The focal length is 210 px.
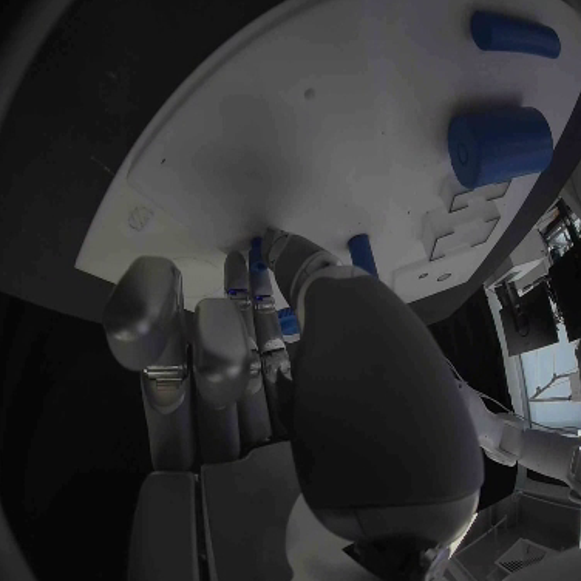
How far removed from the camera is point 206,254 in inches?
6.02

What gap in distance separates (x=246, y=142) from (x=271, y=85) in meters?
0.022

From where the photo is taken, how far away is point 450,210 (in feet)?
0.407

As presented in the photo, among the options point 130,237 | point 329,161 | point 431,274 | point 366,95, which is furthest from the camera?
point 431,274

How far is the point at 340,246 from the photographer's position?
0.152 m

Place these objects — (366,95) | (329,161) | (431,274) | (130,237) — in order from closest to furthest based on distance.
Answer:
(366,95)
(329,161)
(130,237)
(431,274)

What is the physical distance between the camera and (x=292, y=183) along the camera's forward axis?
99 mm

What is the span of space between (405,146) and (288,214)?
0.075 m

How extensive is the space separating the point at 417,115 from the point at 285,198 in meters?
0.079

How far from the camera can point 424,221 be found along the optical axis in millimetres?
156

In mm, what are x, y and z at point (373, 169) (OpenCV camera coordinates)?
(42, -52, 97)

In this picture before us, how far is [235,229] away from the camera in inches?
4.69

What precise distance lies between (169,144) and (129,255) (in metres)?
0.103

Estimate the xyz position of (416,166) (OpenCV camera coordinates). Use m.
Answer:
(0.077, -0.065, 0.107)

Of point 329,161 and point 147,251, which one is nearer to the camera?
point 329,161

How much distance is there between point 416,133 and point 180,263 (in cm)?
17.6

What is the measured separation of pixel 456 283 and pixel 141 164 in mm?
443

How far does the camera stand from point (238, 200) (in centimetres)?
10.2

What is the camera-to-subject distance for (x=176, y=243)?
137 mm

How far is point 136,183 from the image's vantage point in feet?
0.250

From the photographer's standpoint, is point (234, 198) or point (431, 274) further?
point (431, 274)

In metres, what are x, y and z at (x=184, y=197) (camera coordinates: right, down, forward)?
(-0.052, -0.037, 0.091)

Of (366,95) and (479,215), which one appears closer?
(366,95)
